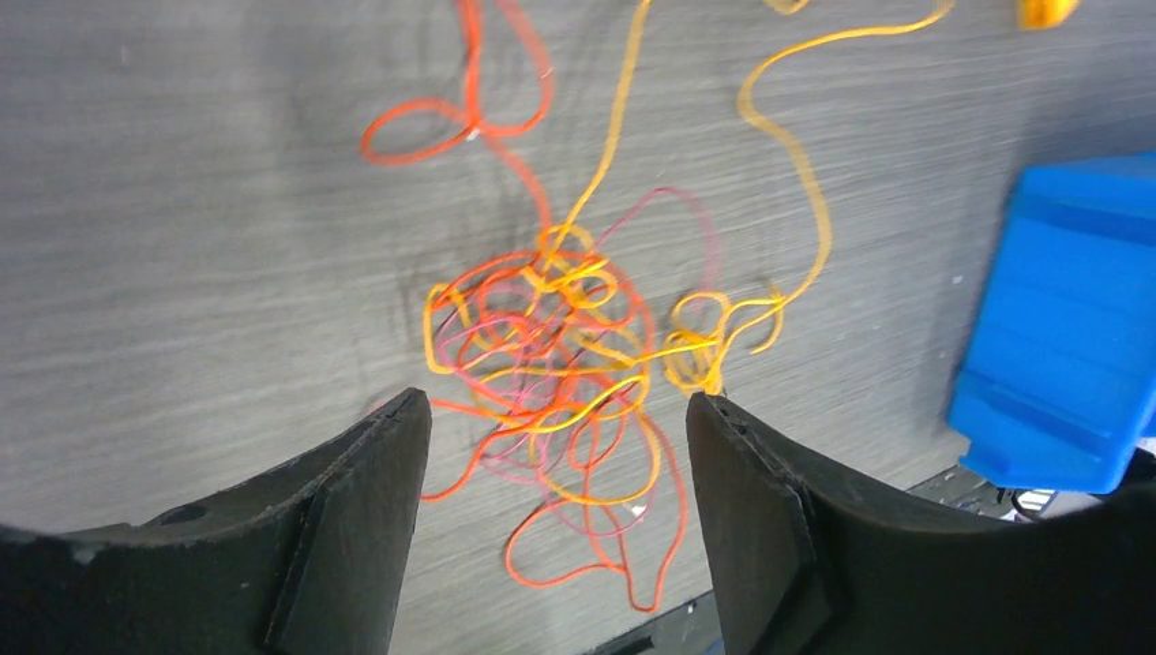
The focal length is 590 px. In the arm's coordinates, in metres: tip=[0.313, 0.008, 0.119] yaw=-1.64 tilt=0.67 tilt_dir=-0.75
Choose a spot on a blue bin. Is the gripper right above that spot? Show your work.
Blue bin: at (1053, 403)
Where the gripper would land: (448, 287)
Error right in the image: about 0.396 m
Error up in the image: about -0.120 m
Image right, in the arm's axes = (cos(yaw), sin(yaw)) = (cos(-1.64), sin(-1.64)) = (-0.069, -0.998)
Image up, in the arm's axes = (-sin(yaw), cos(yaw)) = (0.998, -0.069)
Move = error right * image right + error up * image up = 0.396 * (-0.069, -0.998) + (-0.120) * (0.998, -0.069) = (-0.147, -0.387) m
Goal = tip + move = (0.313, 0.008) + (-0.147, -0.387) = (0.166, -0.379) m
Distance to move = sqrt((-0.147)^2 + (-0.387)^2) = 0.414 m
Lined up (within 0.02 m)? 0.414 >= 0.02, so no
